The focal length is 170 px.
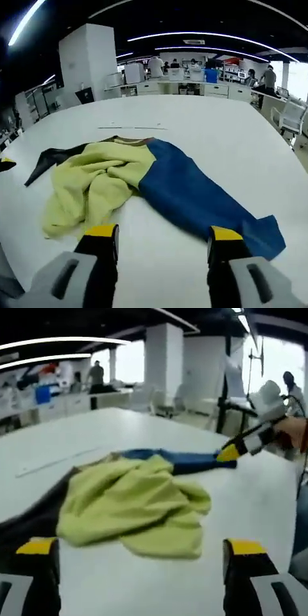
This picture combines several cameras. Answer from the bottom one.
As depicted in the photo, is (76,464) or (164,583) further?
(76,464)

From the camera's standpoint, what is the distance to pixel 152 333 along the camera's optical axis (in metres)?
3.738

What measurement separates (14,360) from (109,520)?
687.5 cm

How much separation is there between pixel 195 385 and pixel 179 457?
4.798 metres

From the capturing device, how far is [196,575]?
0.182 meters

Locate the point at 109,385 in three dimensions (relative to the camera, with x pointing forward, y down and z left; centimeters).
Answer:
(272.4, -135.1, 76.4)

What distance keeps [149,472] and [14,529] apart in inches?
11.43

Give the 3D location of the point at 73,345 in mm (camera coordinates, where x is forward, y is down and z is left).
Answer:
(4568, -4286, 2783)

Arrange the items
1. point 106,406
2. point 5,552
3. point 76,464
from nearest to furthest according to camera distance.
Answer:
point 5,552
point 76,464
point 106,406

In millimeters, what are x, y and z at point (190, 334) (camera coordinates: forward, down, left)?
(4018, -3847, -1198)

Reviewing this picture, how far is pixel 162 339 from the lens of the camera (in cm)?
364.4

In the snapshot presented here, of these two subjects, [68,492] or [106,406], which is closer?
[68,492]

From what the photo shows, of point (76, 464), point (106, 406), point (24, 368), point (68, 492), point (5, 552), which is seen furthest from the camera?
point (24, 368)

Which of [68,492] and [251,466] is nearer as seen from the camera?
[68,492]

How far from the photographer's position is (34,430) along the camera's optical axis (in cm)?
72.6

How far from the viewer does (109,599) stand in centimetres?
14.5

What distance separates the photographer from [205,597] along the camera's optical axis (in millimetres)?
150

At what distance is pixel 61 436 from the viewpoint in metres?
0.621

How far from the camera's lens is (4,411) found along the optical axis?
1.478 meters

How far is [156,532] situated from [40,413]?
2301mm

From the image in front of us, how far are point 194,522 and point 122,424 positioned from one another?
0.628 metres

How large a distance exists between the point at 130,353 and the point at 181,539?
5990 mm

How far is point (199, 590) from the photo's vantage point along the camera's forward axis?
160 millimetres
